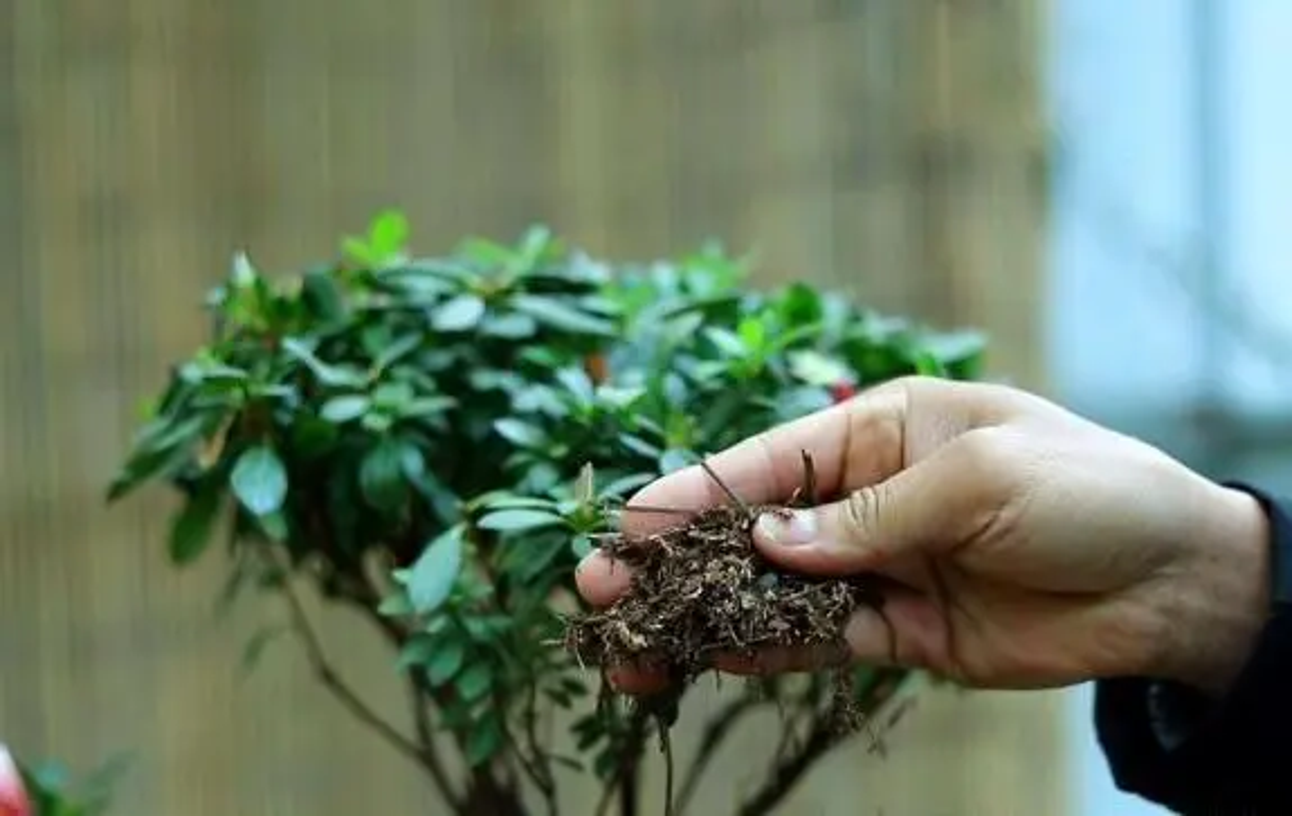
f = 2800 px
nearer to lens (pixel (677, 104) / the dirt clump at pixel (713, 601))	dirt clump at pixel (713, 601)
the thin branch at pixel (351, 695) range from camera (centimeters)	95.4
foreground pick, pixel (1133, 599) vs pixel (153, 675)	pixel (1133, 599)
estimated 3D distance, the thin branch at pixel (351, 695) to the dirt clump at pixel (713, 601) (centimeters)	27.1
